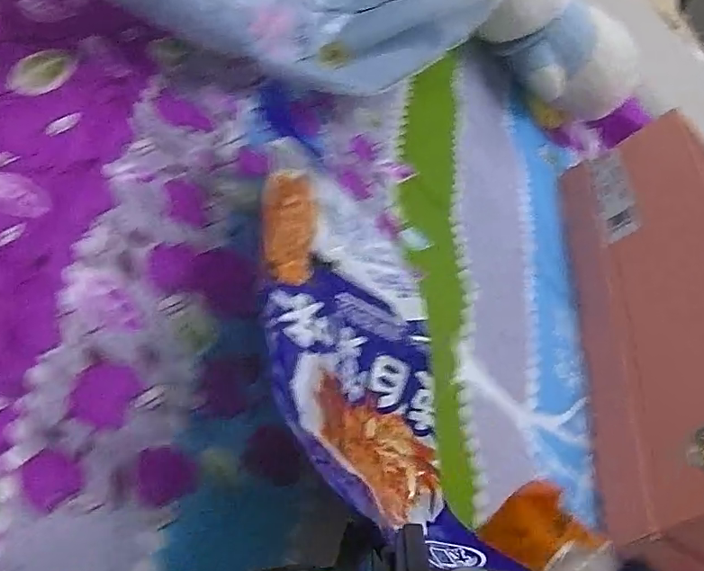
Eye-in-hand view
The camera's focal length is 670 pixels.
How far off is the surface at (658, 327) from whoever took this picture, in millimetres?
378 millimetres
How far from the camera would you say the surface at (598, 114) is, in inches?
21 inches
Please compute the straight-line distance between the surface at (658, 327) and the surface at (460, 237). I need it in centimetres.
13 centimetres
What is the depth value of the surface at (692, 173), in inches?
16 inches
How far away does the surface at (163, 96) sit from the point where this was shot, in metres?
0.26 metres
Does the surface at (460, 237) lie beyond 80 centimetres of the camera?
No
